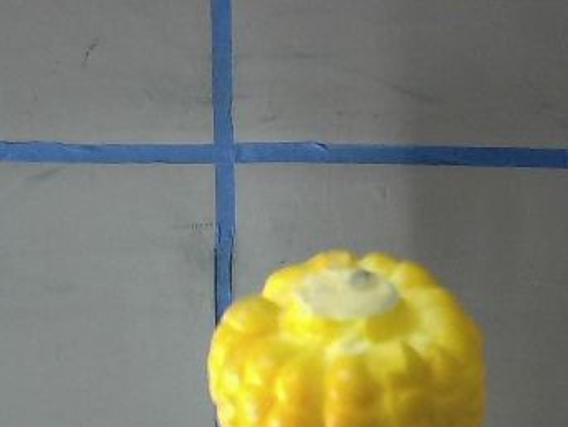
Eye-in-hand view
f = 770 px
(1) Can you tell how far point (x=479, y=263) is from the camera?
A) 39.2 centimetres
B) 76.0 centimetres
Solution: A
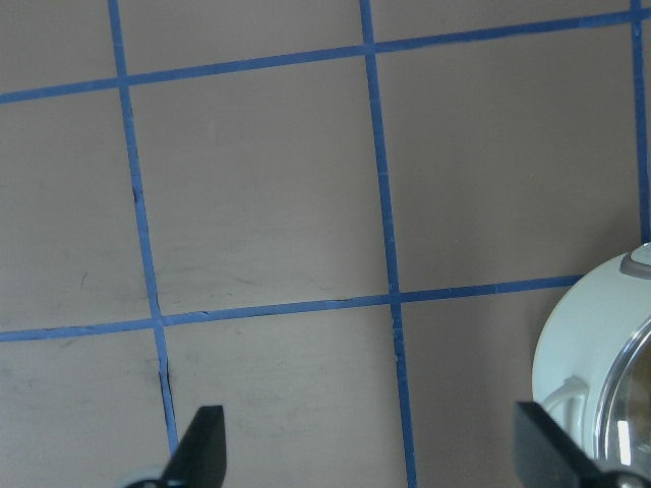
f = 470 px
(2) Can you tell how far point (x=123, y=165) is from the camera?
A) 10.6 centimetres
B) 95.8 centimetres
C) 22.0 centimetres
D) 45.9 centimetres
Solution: D
